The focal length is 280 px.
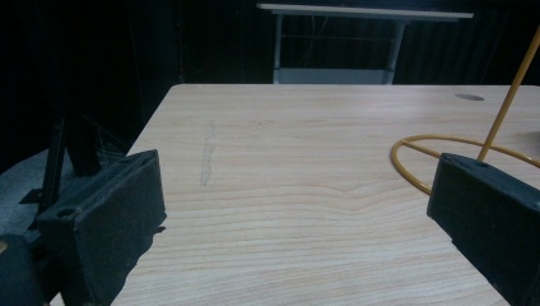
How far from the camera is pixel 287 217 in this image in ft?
0.677

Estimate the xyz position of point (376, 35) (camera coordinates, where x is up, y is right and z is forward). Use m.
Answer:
(0.790, 0.708, 1.836)

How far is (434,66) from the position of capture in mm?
2237

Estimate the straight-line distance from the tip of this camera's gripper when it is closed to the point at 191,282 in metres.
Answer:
0.094

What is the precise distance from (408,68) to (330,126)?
2.193 m

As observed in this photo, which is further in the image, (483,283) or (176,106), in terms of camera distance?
(176,106)

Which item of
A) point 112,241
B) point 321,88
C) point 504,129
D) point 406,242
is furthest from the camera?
point 321,88

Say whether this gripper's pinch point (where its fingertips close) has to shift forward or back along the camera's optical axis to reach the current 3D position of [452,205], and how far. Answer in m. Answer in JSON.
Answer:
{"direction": "back", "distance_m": 0.033}

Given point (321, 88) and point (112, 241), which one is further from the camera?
point (321, 88)

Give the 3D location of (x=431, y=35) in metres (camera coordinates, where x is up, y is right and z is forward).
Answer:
(0.905, 1.231, 2.098)

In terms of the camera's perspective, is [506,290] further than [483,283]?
No

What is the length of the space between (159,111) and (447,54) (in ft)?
8.191

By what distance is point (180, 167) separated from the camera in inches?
10.36

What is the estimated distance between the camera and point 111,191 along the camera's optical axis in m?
0.065

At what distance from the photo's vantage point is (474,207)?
74mm

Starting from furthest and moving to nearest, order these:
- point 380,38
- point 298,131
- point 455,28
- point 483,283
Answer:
point 455,28 → point 380,38 → point 298,131 → point 483,283

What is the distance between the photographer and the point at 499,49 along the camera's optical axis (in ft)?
4.952

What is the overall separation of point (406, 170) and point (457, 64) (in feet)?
8.268

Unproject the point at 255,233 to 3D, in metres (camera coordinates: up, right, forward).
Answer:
(-0.055, -0.010, 0.190)

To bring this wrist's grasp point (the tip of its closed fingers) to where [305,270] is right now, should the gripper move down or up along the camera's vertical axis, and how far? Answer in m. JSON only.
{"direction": "down", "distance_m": 0.063}

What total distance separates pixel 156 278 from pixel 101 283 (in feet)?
0.357

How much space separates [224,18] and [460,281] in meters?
1.689

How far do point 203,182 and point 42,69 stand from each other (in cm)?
120.8

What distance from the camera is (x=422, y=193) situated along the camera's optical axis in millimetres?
238

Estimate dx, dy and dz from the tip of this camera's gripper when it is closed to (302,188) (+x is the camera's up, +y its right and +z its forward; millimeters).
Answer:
(-23, 18, 126)

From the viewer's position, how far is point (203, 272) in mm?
162

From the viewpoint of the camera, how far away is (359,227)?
199mm
